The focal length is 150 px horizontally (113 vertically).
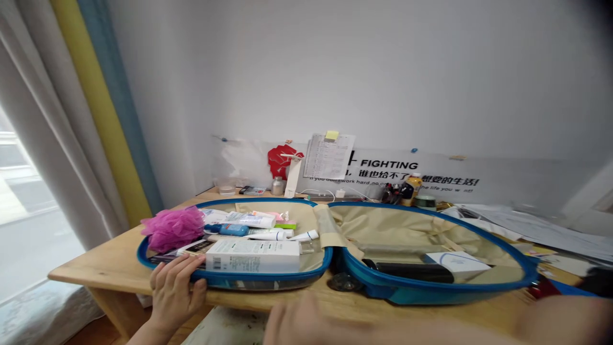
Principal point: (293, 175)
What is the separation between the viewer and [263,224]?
1.346 feet

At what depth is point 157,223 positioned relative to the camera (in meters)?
0.324

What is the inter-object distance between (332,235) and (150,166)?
0.877 metres

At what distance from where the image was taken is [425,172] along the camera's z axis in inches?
30.65

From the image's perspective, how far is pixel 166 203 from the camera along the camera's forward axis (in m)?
0.811

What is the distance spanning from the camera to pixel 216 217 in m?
0.468

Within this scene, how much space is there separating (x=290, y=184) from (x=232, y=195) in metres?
0.317

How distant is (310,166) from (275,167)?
19.5cm

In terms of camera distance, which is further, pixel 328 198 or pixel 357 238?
pixel 328 198

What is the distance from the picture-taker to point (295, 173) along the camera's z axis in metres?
0.799

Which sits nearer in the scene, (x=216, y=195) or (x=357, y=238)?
(x=357, y=238)

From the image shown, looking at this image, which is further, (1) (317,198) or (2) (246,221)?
(1) (317,198)

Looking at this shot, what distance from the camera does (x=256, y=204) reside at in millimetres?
523

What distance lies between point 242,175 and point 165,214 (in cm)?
61.1

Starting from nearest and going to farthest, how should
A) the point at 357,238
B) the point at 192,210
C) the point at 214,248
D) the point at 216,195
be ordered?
the point at 214,248 < the point at 192,210 < the point at 357,238 < the point at 216,195

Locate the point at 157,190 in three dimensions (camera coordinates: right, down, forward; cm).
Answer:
(-69.3, 10.4, 77.3)

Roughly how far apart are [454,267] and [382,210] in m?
0.235

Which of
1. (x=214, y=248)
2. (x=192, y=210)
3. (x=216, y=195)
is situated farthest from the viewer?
(x=216, y=195)

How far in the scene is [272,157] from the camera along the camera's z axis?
819mm

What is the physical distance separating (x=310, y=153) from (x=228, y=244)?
2.036 ft

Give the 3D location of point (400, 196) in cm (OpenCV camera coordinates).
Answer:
(55.4, 14.1, 77.5)

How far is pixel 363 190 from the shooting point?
2.773 ft

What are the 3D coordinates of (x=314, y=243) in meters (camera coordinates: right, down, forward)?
(0.052, 0.215, 0.362)
